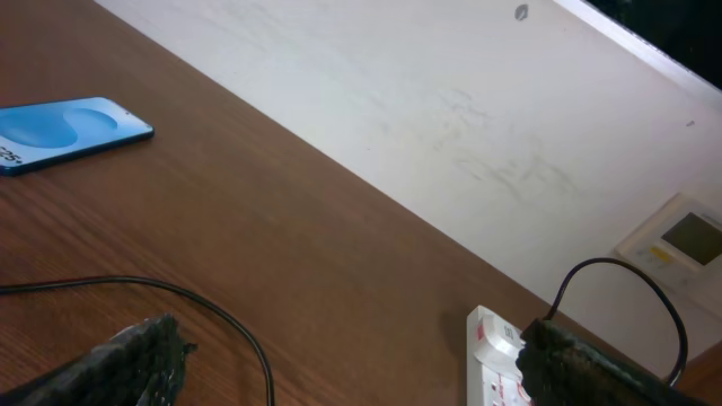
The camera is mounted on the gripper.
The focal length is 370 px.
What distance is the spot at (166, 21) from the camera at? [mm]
About 626 mm from the camera.

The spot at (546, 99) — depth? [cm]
Somewhere near 53.0 cm.

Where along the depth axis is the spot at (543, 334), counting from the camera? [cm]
About 8.9 cm from the camera.

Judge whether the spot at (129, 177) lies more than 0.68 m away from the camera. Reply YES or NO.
NO

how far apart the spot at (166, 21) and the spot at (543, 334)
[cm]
Approximately 73.9 cm.

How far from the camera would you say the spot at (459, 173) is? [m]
0.600 m from the camera.

